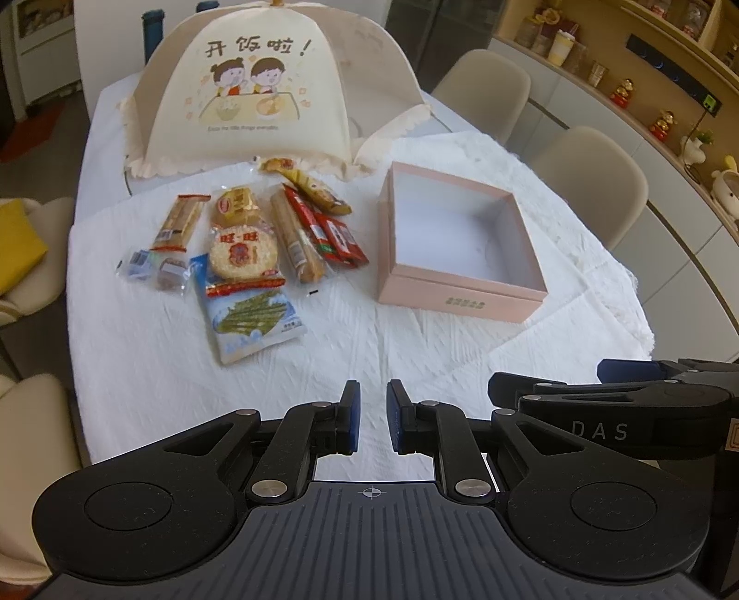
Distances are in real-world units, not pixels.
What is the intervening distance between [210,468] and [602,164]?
1.190 m

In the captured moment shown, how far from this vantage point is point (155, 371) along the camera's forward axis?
0.301 metres

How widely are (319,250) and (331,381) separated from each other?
0.147 metres

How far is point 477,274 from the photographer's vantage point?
46.4cm

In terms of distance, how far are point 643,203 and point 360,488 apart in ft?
3.732

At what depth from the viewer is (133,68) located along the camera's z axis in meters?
1.102

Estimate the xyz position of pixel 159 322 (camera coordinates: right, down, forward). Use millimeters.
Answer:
(-233, 20, 331)

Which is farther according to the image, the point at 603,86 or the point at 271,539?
the point at 603,86

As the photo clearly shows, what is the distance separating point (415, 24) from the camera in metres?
1.482

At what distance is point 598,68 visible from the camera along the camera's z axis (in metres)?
0.994

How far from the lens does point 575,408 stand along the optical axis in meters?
0.106

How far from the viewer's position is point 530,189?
643 mm

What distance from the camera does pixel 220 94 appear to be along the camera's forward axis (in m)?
0.452

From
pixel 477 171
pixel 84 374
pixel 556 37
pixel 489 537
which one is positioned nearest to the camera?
pixel 489 537

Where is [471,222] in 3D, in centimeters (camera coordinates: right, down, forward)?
(16.2, -13.3, 52.8)

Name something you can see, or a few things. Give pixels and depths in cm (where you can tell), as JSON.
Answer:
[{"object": "seaweed packet", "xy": [251, 323], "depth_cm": 33.6}, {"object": "cream mesh food cover", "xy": [258, 92]}, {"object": "yellow packet", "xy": [317, 189], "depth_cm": 42.3}, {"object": "empty pink box", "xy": [461, 297], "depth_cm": 39.3}, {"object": "round rice cracker", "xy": [242, 254], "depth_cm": 36.0}]

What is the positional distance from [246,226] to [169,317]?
5.49 inches

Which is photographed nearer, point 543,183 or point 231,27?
point 231,27
